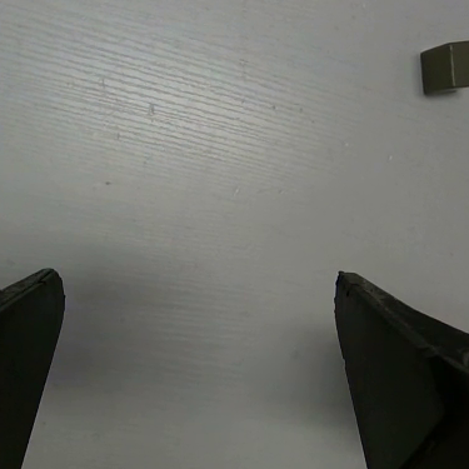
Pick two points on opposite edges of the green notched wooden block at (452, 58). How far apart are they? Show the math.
Real size: about 2.9 cm
Edges: (450, 42), (458, 88)
Size in the image = sqrt((458 - 450)^2 + (88 - 42)^2) = 47 px
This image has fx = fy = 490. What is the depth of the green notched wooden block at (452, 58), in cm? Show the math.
Distance from the camera = focal length * real size / size in the image = 490 * 2.9 / 47 = 30.2 cm
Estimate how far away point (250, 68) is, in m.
0.313
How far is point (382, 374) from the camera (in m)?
0.108
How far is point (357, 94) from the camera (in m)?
0.331
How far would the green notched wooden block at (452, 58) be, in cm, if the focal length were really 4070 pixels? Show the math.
Distance from the camera = focal length * real size / size in the image = 4070 * 2.9 / 47 = 251.1 cm
